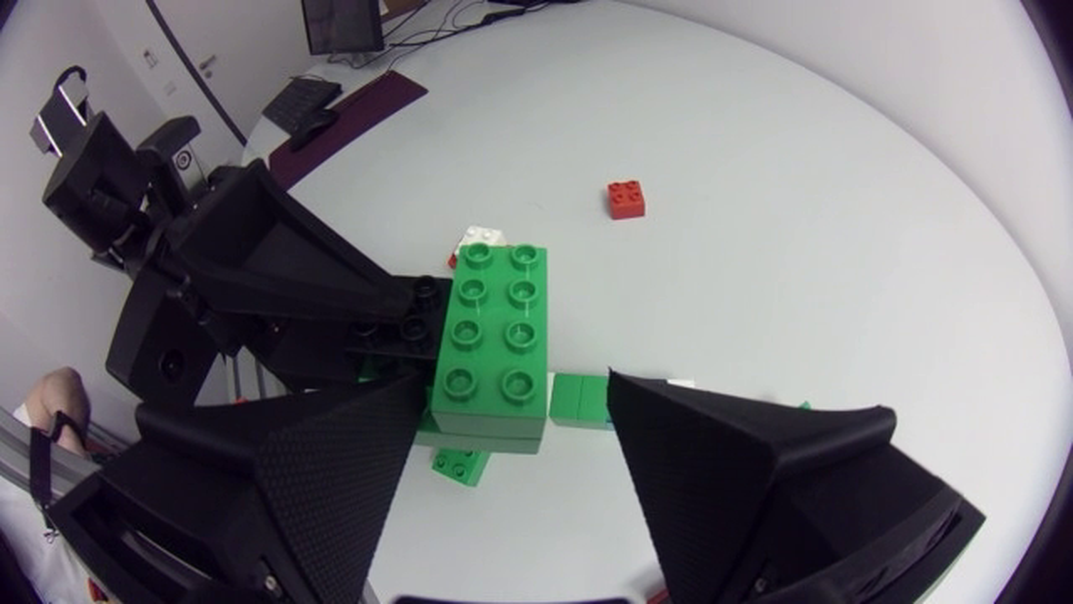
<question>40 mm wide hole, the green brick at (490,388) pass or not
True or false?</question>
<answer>True.</answer>
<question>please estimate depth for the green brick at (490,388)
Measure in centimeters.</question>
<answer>The depth is 10.1 cm.</answer>
